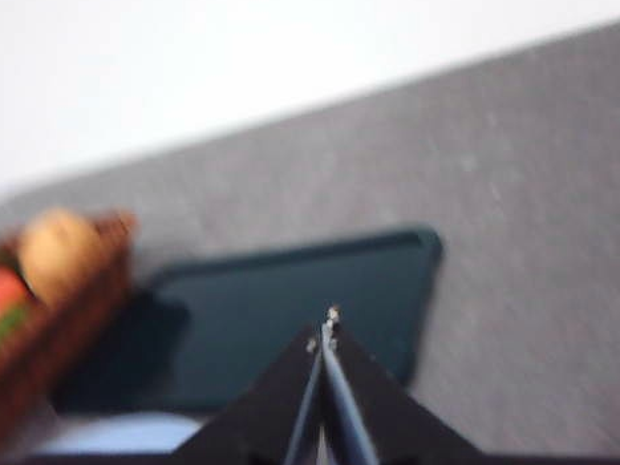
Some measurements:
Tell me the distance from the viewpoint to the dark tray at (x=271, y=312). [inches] It's about 16.7in away.
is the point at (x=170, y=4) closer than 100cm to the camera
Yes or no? Yes.
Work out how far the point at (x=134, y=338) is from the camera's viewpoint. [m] Its depth is about 0.466m.
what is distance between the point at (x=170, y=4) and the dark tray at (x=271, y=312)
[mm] Just about 521mm.
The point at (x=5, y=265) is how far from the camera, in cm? The point at (x=5, y=265) sits about 57.5cm away.
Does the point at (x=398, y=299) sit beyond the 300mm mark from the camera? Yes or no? Yes.
